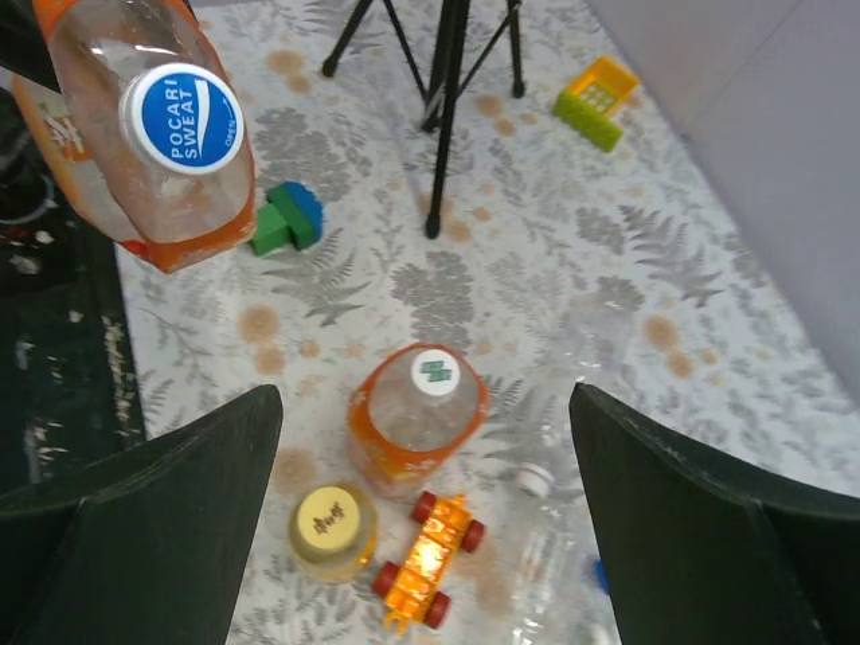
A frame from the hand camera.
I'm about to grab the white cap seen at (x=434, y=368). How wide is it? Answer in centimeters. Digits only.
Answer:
2.9
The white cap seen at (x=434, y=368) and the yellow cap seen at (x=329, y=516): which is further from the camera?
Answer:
white cap
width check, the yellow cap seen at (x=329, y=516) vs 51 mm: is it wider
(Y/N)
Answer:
N
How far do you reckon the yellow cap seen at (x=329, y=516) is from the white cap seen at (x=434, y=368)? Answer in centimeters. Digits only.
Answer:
10.1
